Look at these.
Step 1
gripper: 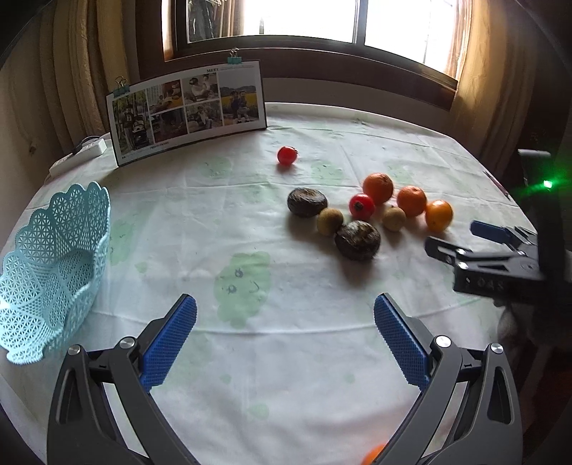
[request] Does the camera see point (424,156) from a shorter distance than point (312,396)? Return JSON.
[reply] {"estimate": false}
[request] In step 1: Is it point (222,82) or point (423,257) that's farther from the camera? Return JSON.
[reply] {"estimate": "point (222,82)"}
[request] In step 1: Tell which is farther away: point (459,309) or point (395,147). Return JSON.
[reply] {"estimate": "point (395,147)"}
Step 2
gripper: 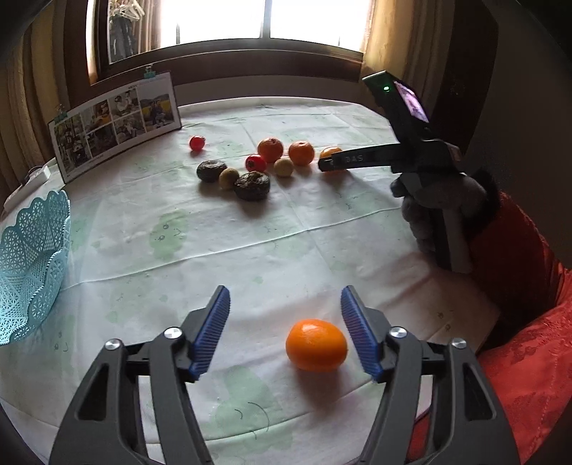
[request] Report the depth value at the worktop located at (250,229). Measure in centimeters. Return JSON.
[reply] {"estimate_cm": 22.2}
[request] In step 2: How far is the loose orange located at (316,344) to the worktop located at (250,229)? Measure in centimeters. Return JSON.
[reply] {"estimate_cm": 13.7}
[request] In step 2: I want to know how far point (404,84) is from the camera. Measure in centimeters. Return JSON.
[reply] {"estimate_cm": 18.0}
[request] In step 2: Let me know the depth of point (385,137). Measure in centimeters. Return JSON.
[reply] {"estimate_cm": 44.7}
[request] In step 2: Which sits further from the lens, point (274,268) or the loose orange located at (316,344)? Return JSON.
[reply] {"estimate": "point (274,268)"}
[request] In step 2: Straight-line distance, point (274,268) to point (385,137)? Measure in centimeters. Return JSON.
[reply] {"estimate_cm": 44.1}
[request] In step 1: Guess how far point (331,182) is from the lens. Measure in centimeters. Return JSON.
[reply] {"estimate_cm": 27.3}
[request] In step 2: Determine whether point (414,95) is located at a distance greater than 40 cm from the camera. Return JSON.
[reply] {"estimate": false}
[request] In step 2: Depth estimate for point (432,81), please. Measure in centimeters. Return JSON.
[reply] {"estimate_cm": 74.8}
